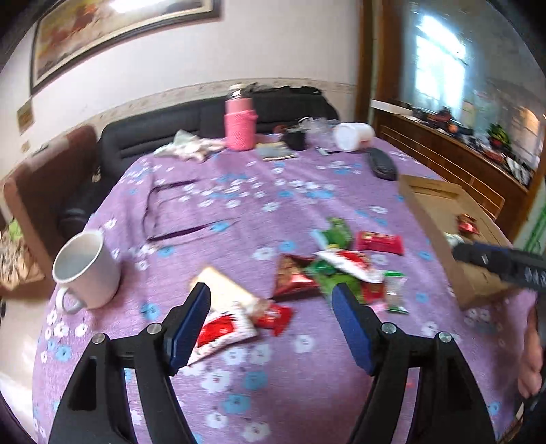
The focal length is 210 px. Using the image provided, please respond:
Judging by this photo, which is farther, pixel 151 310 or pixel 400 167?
pixel 400 167

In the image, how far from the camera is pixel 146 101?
1192 mm

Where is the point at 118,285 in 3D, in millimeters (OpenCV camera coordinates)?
(-189, 68, 202)

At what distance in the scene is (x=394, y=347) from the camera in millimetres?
58

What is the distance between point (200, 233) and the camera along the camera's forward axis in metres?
0.29

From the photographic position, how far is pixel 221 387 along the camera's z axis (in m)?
0.14

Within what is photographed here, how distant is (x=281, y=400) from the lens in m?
0.13

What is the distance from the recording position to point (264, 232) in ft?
0.95

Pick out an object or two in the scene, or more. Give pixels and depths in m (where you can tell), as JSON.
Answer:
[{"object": "white mug", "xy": [85, 270]}, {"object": "tray", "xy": [430, 219], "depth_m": 0.262}, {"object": "dark cord", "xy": [178, 233]}, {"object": "purple flowered tablecloth", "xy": [238, 205], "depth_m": 0.338}, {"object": "dark remote", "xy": [382, 164], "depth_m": 0.418}, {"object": "pink flask", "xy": [238, 126], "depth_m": 0.505}]

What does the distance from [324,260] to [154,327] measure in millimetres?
176

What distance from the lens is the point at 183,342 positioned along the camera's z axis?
7.0 cm

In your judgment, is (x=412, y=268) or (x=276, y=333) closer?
(x=276, y=333)

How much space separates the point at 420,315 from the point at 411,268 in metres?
0.07

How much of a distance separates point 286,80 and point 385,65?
0.82 metres

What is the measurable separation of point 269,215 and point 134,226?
22.3 centimetres

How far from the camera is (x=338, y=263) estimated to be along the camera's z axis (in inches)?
7.94

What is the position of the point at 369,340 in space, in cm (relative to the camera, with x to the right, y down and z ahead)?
(3.7, 4.2, 6.5)

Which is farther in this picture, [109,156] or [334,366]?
[109,156]
